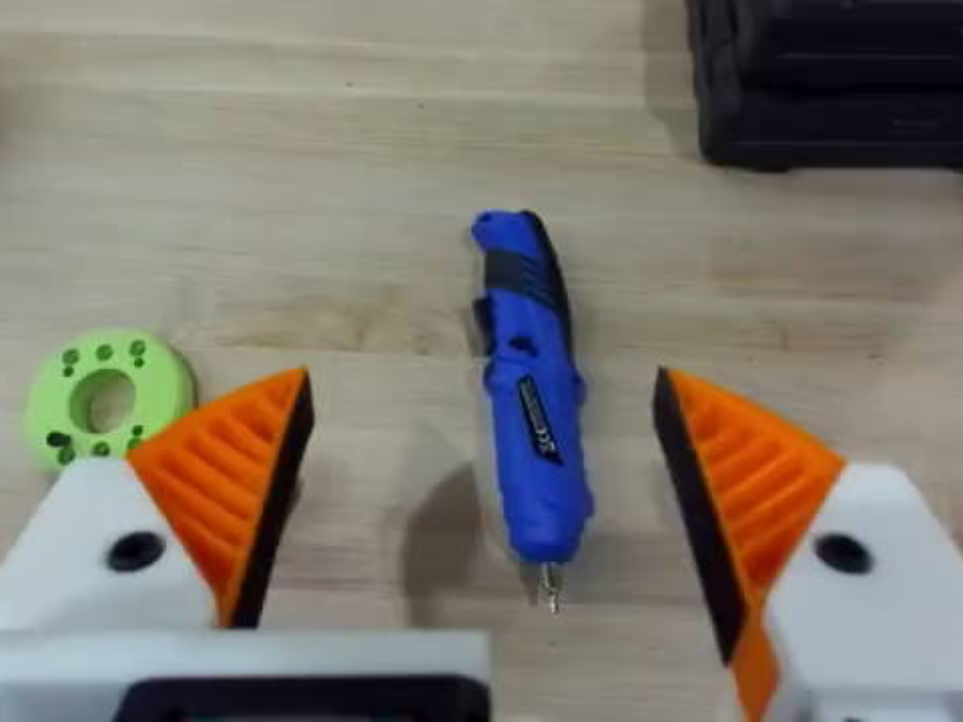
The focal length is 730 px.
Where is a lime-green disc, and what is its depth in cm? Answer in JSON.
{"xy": [109, 394], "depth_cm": 43.2}
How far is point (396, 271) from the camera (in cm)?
45.9
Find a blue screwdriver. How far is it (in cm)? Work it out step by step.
Position in the image: (528, 434)
Endpoints: (507, 211), (561, 583)
Size in the image = sqrt((561 - 507)**2 + (583 - 211)**2) = 376 px
True size ~ 21.1 cm
Depth = focal length * true size / size in the image = 730 * 21.1 / 376 = 41.0 cm
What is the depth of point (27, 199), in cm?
47.6
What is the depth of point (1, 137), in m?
0.491
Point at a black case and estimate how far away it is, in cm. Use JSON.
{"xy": [891, 81], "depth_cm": 41.2}
